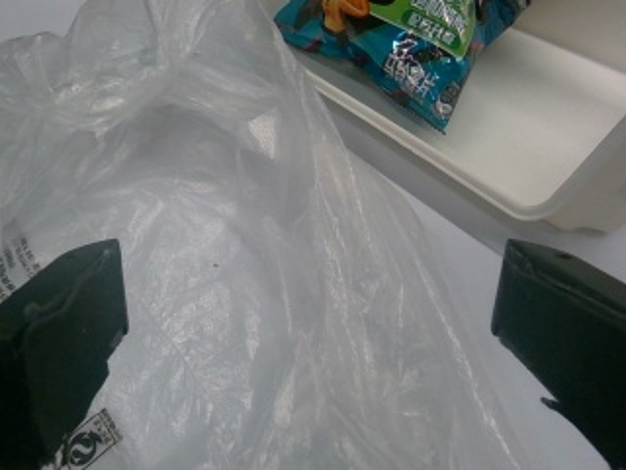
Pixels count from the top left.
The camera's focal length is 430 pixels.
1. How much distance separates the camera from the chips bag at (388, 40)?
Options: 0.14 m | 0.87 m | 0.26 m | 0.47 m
0.26 m
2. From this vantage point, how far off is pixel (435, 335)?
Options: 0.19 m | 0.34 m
0.19 m
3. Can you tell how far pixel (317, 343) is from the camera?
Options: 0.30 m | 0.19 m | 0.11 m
0.19 m
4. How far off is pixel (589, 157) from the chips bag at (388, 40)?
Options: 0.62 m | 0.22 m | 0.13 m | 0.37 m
0.13 m
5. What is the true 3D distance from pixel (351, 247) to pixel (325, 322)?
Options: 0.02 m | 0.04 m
0.04 m
